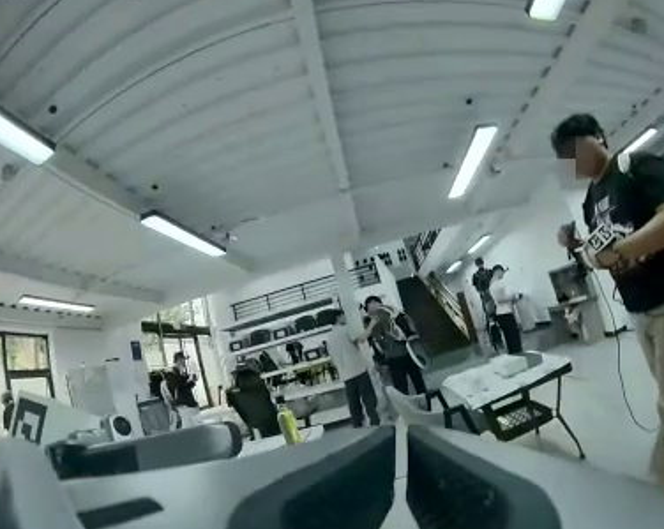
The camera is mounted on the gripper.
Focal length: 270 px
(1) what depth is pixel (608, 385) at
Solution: About 147.5 cm from the camera.
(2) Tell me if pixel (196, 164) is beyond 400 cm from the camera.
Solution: no
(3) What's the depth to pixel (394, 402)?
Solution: 137.9 cm from the camera.
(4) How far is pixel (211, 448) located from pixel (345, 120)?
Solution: roughly 259.3 cm
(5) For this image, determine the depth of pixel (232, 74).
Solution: Roughly 169.4 cm.
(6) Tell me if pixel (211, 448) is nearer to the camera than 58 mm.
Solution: no
